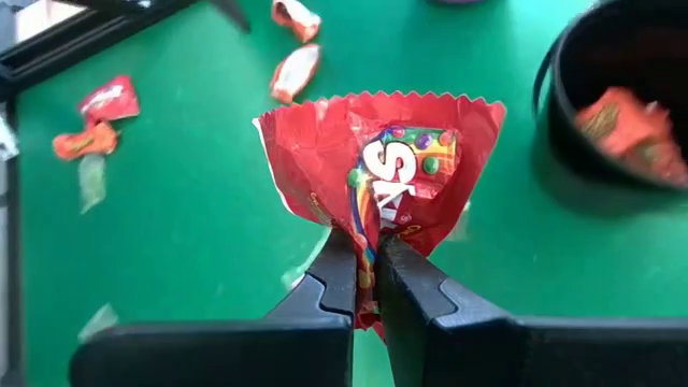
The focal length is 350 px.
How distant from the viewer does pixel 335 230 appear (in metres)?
0.102

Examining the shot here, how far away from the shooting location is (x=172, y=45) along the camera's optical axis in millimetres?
469

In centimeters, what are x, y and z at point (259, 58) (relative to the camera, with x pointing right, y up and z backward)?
(-10.2, 16.3, -42.9)

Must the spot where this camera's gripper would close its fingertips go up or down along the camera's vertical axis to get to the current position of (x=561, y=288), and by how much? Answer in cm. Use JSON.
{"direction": "down", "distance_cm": 5.9}

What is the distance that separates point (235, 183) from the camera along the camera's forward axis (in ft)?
1.220

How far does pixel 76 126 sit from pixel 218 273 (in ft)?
0.988

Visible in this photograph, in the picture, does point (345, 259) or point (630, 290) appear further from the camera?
point (630, 290)

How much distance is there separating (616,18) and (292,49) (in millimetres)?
314

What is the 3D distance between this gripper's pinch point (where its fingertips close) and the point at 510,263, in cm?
22.7

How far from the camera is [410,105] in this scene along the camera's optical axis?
3.64 inches

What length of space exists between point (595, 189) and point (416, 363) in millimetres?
308

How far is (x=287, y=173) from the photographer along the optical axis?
0.325 feet

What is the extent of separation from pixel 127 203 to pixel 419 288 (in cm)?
41.1

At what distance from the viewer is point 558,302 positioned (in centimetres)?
27.3

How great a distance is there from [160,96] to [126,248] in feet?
0.638

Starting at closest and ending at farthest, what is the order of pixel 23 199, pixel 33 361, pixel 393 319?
pixel 393 319 → pixel 33 361 → pixel 23 199

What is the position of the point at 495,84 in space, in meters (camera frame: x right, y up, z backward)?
(0.155, 0.108, -0.353)

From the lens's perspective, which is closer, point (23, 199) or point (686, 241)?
point (686, 241)

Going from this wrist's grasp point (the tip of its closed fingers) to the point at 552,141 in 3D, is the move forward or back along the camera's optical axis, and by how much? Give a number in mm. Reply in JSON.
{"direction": "forward", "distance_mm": 130}

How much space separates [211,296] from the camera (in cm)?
33.2

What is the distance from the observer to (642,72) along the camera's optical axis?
0.910ft

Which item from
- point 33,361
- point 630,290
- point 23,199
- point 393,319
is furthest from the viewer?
point 23,199

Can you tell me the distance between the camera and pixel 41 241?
1.297ft

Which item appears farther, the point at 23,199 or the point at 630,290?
the point at 23,199

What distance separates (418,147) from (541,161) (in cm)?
27.6

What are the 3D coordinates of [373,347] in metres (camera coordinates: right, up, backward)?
(0.026, -0.129, -0.288)

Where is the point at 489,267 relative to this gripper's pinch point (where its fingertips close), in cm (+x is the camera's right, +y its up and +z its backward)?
(11.3, -4.5, -18.3)
